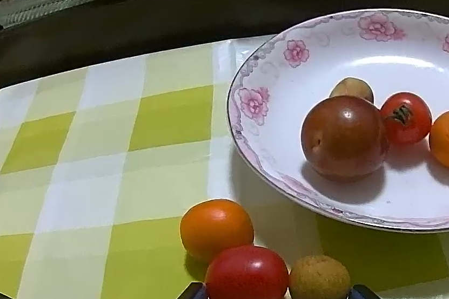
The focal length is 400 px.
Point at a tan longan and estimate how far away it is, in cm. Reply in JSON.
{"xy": [320, 283], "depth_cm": 14.1}
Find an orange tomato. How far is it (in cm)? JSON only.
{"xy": [217, 228], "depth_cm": 16.9}
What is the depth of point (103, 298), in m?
0.180
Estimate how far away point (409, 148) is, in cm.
20.7
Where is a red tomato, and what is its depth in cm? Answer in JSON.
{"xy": [246, 278], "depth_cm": 13.9}
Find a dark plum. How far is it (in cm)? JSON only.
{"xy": [343, 137], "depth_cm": 17.6}
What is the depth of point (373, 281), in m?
0.170
